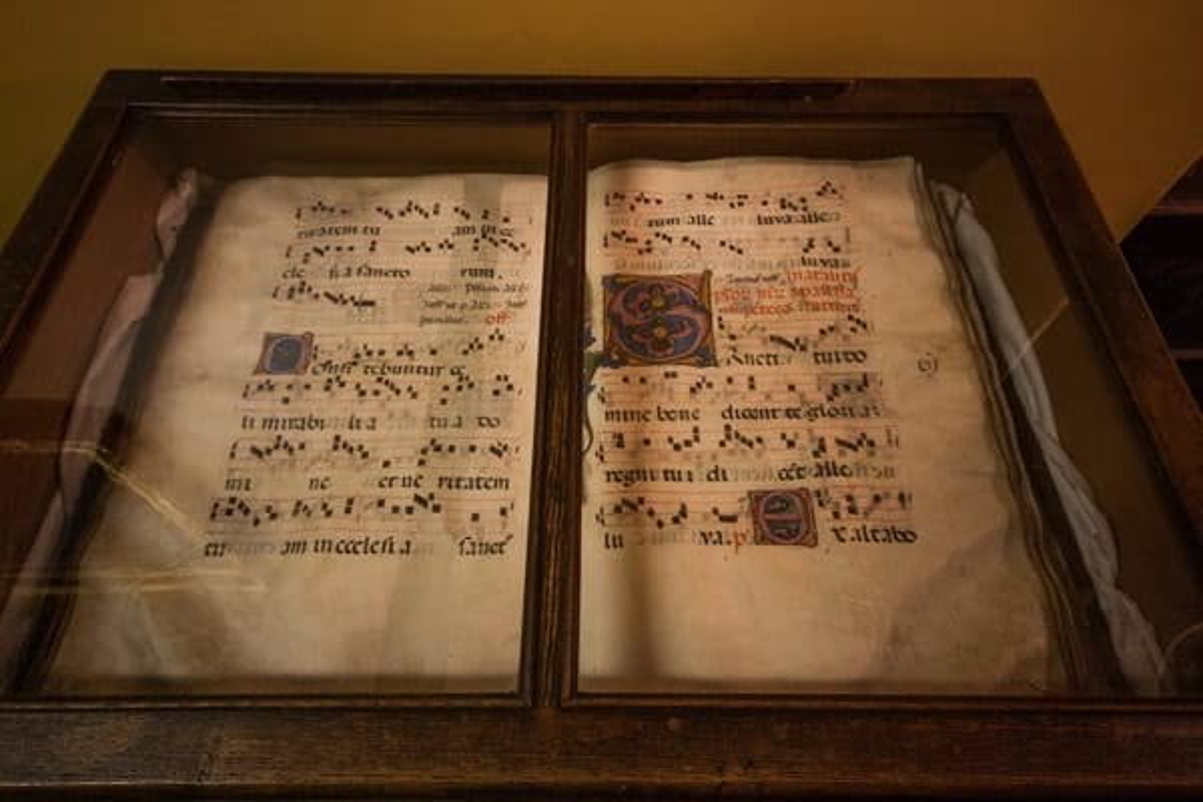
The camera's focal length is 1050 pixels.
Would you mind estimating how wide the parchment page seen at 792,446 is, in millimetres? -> 355 mm wide.
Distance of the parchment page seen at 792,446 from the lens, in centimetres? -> Roughly 87.1 cm.
